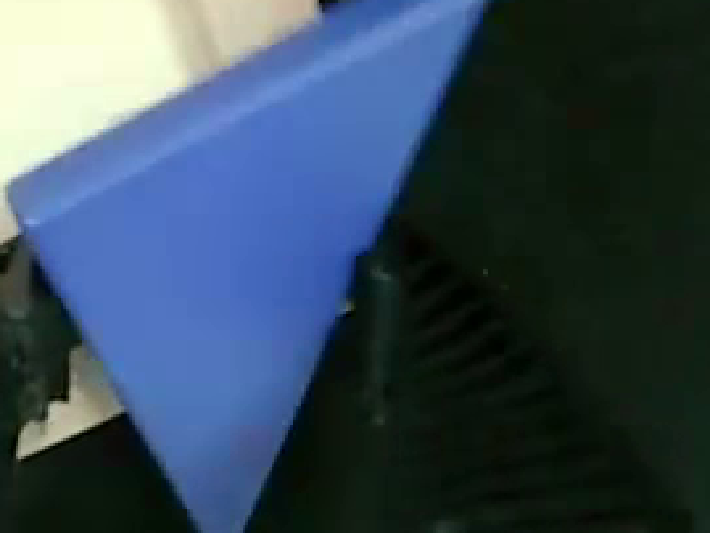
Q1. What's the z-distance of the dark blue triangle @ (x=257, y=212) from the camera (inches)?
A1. 4.6 inches

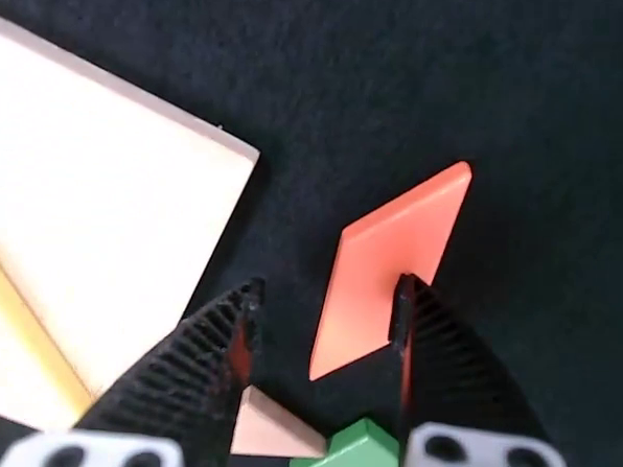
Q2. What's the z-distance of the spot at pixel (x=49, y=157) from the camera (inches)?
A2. 4.7 inches

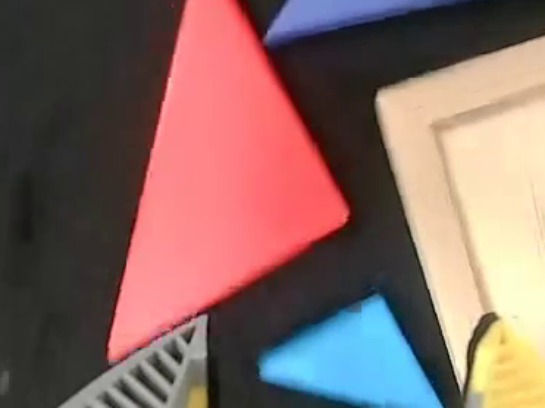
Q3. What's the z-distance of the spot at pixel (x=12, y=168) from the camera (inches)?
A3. 6.2 inches

